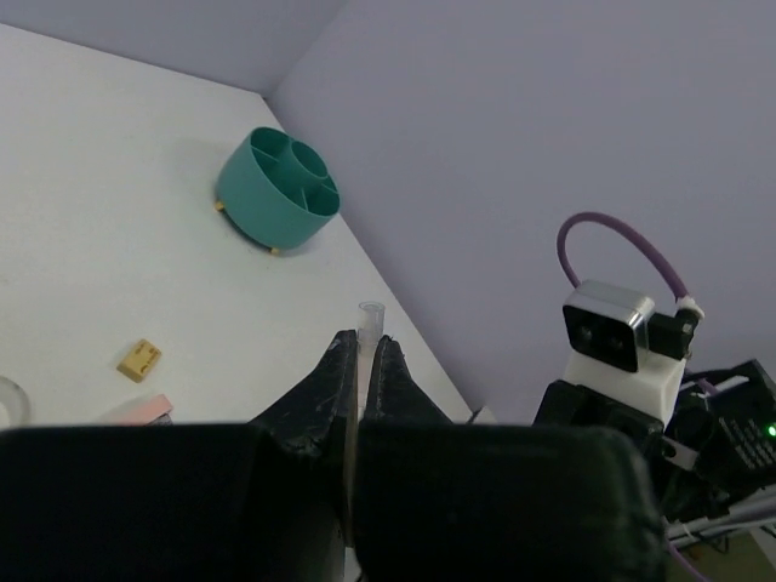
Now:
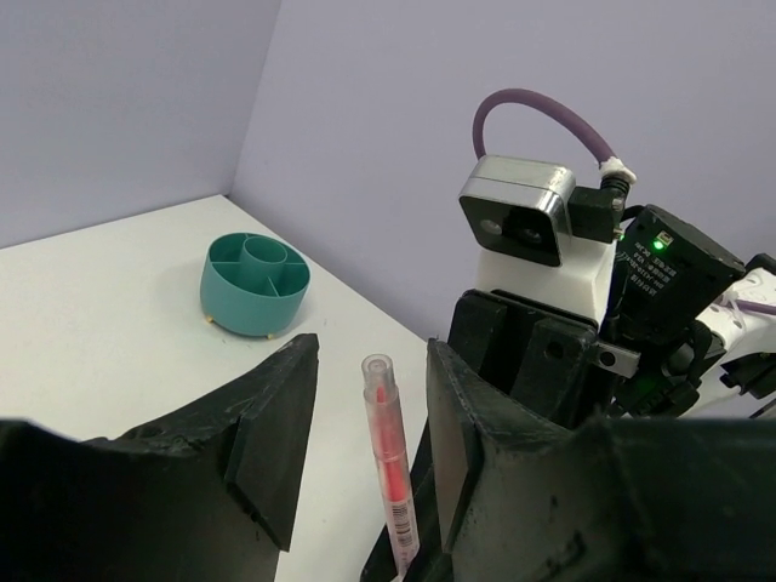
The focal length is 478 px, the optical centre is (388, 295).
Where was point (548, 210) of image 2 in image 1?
moved
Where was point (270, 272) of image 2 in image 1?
[305, 184]
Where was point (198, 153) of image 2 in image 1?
[260, 38]
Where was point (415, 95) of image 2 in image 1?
[507, 75]
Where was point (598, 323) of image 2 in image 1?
moved
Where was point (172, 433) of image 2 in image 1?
on the gripper
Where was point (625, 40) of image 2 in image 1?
[735, 104]
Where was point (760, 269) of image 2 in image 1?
out of view
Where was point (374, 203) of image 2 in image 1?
[418, 166]
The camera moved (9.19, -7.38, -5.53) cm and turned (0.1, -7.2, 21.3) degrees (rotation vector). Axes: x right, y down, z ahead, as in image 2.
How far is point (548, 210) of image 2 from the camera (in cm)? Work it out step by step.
Same point in image 1: it moved, so can't triangulate
Estimated depth ≈ 17.7 cm
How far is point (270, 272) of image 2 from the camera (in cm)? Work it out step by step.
Same point in image 1: (305, 184)
Lens distortion: small
With the camera's turn undone = (305, 184) rotated by (-0.1, 7.2, -21.3) degrees = (331, 213)
Parallax in x = 331 − 270 = 61 px
Pixels from centre = 331 − 388 = -57 px
Depth = (focal length × move right − pixels from centre × move ahead) / parallax = (478 × 9.19 − (-57) × (-5.53)) / 61 = (4392.82 − 315.21) / 61 = 4077.61 / 61 = 66.8 cm
